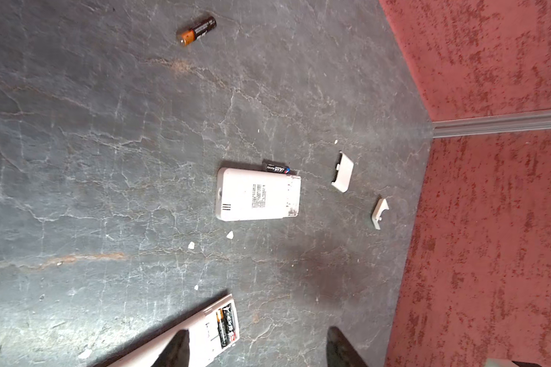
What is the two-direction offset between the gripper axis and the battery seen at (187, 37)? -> 0.061m left, 0.109m up
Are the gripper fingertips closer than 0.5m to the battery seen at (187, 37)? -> Yep
